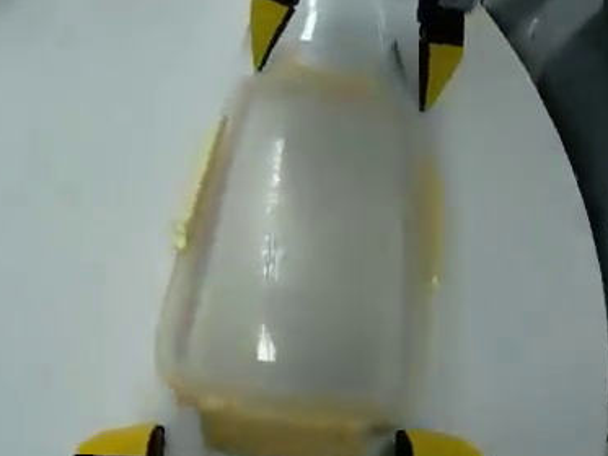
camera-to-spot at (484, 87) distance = 23 centimeters
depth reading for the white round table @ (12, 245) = 14 centimeters
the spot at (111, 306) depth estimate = 14 centimeters
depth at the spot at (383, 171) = 18 centimeters
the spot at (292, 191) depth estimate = 17 centimeters
